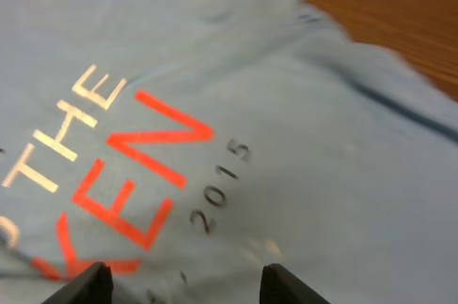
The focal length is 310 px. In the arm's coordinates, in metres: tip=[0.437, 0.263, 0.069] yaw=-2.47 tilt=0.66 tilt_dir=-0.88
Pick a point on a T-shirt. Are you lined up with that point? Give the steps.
T-shirt: at (181, 140)
Where the gripper would land if lowered vertically: (188, 261)
Gap right in the picture ≈ -0.005 m
Gap up in the picture ≈ 0.071 m
Picture right, in the arm's axes = (cos(yaw), sin(yaw)) = (cos(-2.47), sin(-2.47)) = (-0.783, -0.622)
Picture up, in the arm's axes = (-sin(yaw), cos(yaw)) = (0.622, -0.783)
Move = gap right * picture right + gap up * picture up = -0.005 * (-0.783, -0.622) + 0.071 * (0.622, -0.783) = (0.048, -0.052) m
New position = tip + move = (0.437, 0.263) + (0.048, -0.052) = (0.485, 0.211) m
Distance to move = sqrt(0.048^2 + (-0.052)^2) = 0.071 m
Lined up (within 0.02 m)? 0.071 >= 0.02, so no
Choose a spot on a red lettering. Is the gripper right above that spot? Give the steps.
Red lettering: at (109, 216)
Where the gripper would land if lowered vertically: (188, 261)
Gap right in the picture ≈ -0.047 m
Gap up in the picture ≈ 0.025 m
Picture right, in the arm's axes = (cos(yaw), sin(yaw)) = (cos(-2.47), sin(-2.47)) = (-0.783, -0.622)
Picture up, in the arm's axes = (-sin(yaw), cos(yaw)) = (0.622, -0.783)
Move = gap right * picture right + gap up * picture up = -0.047 * (-0.783, -0.622) + 0.025 * (0.622, -0.783) = (0.052, 0.010) m
New position = tip + move = (0.437, 0.263) + (0.052, 0.010) = (0.489, 0.273) m
Distance to move = sqrt(0.052^2 + 0.010^2) = 0.053 m
Lined up (within 0.02 m)? 0.053 >= 0.02, so no
